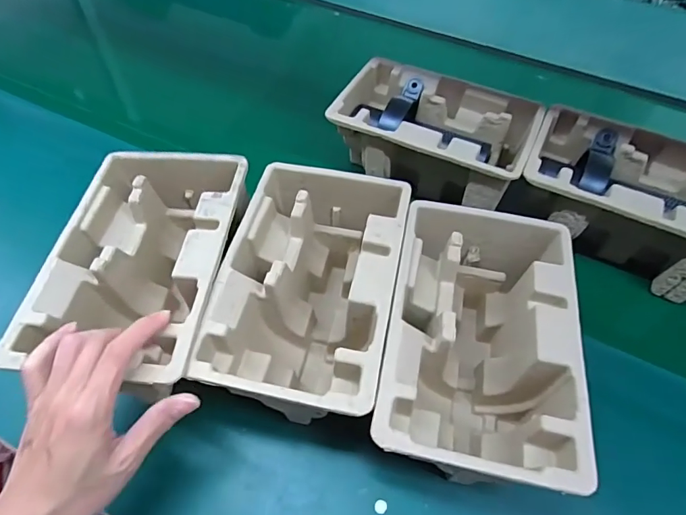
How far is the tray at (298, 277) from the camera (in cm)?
40.6
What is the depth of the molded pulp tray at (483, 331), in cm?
38.2
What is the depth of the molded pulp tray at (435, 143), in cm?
54.5
